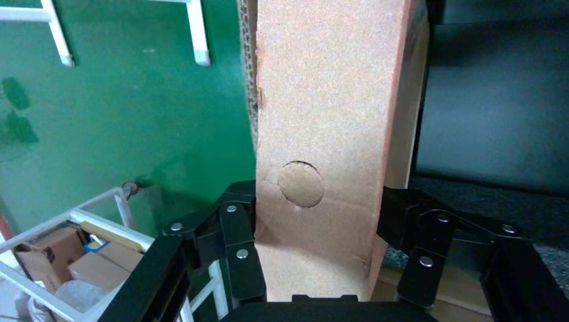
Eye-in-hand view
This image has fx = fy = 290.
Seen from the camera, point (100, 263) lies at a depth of 1.2 m.
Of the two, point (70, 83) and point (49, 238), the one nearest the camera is point (49, 238).
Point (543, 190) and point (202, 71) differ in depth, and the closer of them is point (543, 190).
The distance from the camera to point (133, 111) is 1.6 m.
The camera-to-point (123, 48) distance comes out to 1.4 m.
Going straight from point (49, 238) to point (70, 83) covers 0.9 m.
